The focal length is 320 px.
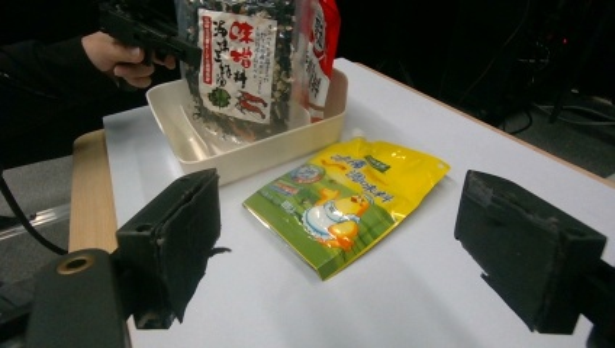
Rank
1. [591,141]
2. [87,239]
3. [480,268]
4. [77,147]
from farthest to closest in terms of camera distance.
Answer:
[591,141] > [77,147] > [87,239] > [480,268]

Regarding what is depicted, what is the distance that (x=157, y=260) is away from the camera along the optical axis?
0.201ft

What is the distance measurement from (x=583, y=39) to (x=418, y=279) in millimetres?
1964

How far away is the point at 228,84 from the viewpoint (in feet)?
1.263

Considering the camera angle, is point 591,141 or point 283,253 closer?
point 283,253

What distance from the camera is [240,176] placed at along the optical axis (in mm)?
383

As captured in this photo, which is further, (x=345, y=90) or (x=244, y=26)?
(x=345, y=90)

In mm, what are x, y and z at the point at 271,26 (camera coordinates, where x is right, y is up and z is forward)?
(-38, 160, 343)

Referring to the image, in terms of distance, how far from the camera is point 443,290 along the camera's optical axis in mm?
268

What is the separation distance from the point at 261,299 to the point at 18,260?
1308 mm

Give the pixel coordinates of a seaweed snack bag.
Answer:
(234,67)

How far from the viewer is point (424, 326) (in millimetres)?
245

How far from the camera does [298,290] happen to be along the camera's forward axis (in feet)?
0.901

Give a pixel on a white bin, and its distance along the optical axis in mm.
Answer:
(240, 157), 363 mm

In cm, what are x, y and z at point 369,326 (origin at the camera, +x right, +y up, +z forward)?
(4.9, -12.1, 24.7)

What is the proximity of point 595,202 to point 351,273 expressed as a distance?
0.281 meters

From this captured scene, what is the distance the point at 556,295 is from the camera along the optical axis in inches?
2.44

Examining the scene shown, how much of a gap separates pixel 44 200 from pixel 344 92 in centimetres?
152.2

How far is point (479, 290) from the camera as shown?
0.266m
